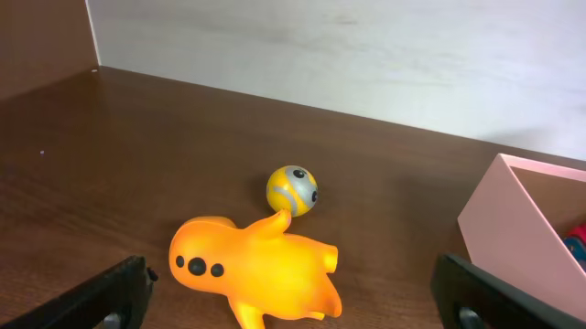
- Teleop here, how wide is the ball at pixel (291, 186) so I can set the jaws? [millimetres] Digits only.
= 54
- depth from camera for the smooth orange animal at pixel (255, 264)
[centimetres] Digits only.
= 21.4
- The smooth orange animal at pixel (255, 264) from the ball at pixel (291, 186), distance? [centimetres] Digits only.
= 10.7
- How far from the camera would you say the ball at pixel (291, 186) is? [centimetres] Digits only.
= 30.6
